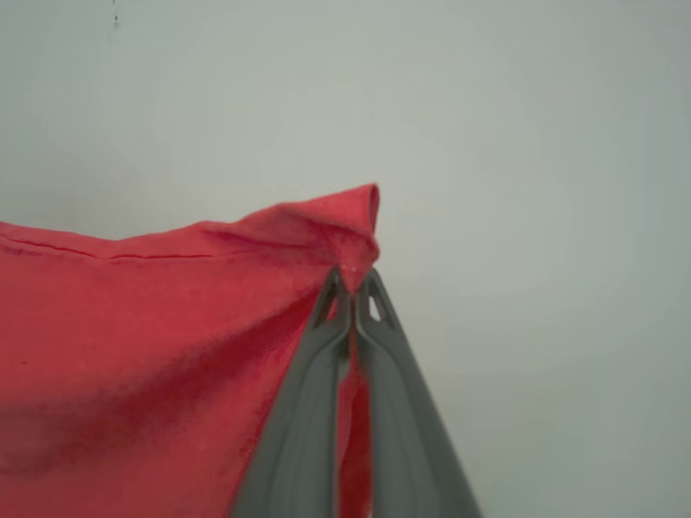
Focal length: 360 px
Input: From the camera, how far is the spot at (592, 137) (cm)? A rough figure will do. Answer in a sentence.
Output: The depth is 33 cm.
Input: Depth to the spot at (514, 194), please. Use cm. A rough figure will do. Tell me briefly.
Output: Roughly 31 cm from the viewpoint.
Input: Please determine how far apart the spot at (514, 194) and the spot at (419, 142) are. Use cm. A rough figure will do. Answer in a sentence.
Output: It comes to 11 cm.
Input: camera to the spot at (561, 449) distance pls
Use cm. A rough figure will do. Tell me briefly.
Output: 33 cm or so.
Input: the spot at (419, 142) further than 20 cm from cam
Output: yes
